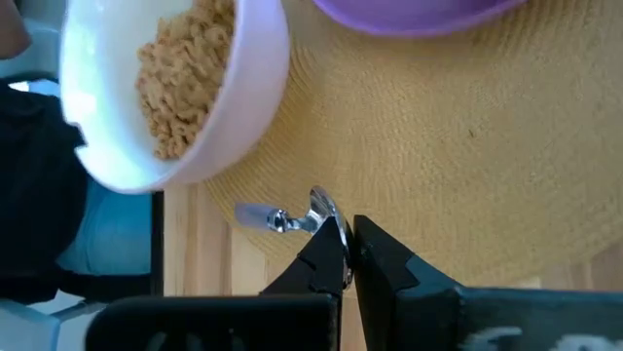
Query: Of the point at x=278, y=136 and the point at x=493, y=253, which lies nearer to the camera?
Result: That's the point at x=493, y=253.
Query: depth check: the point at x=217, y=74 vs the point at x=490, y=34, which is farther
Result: The point at x=217, y=74 is the more distant one.
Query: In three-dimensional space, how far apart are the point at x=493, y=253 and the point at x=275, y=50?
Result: Estimated: 6.6 inches.
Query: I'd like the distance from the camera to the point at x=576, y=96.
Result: I'd estimate 6.2 inches.
